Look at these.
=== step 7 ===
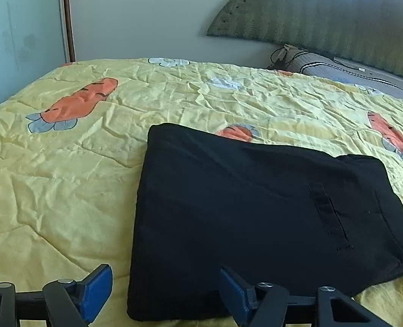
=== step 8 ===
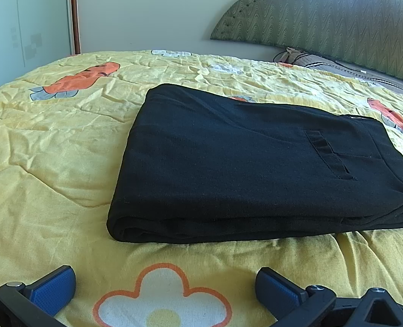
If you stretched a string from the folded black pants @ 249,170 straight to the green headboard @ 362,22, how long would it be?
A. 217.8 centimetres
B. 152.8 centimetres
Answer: B. 152.8 centimetres
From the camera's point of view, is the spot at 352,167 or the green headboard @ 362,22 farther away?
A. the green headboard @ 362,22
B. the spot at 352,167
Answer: A. the green headboard @ 362,22
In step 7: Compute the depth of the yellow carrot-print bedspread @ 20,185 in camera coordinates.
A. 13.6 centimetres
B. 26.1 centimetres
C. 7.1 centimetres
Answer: B. 26.1 centimetres
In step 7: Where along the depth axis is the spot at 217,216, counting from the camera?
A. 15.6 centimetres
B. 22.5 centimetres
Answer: B. 22.5 centimetres
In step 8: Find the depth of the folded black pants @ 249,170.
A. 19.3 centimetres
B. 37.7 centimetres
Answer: A. 19.3 centimetres
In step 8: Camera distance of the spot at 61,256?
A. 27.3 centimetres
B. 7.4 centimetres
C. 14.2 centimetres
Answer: C. 14.2 centimetres
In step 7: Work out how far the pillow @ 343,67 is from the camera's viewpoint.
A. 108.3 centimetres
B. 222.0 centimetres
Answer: A. 108.3 centimetres
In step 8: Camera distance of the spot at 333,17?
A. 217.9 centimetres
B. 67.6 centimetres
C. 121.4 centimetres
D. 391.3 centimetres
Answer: C. 121.4 centimetres
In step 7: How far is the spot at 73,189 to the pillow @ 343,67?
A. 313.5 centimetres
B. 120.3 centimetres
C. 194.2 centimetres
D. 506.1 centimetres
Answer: B. 120.3 centimetres
